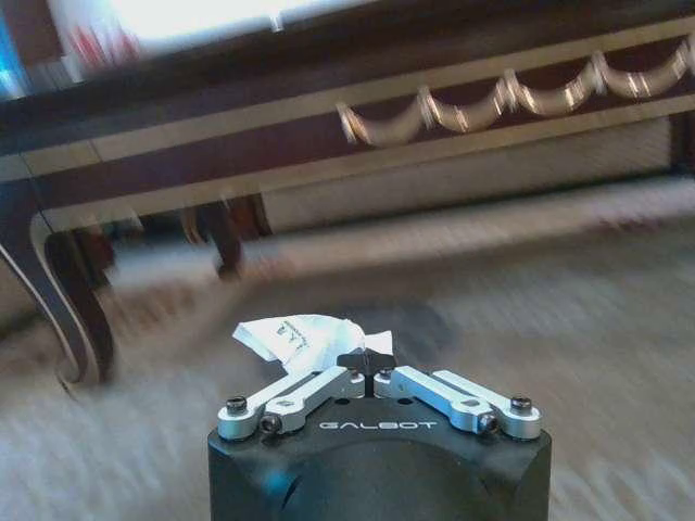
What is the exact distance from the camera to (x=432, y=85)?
1.926ft

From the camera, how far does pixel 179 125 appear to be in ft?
2.102

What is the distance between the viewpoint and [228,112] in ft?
2.055

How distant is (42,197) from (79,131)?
13.6cm

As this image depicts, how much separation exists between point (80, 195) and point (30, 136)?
116mm

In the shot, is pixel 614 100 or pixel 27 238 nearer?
pixel 614 100

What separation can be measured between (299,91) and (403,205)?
147.9 cm

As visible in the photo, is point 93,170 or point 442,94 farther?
point 93,170

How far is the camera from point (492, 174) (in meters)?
1.929

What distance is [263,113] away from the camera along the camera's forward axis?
0.620m

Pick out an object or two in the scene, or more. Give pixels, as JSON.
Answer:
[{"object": "trash", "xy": [294, 337]}]

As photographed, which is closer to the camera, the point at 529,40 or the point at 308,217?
the point at 529,40

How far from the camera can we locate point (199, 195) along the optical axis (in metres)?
0.675

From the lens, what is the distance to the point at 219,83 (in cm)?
61.0

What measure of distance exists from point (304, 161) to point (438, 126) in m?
0.202

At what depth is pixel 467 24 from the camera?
21.79 inches

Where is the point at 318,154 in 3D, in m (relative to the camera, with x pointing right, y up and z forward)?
(-0.035, 0.163, 0.635)

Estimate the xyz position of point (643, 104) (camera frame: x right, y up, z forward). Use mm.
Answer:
(423, 224, 590)
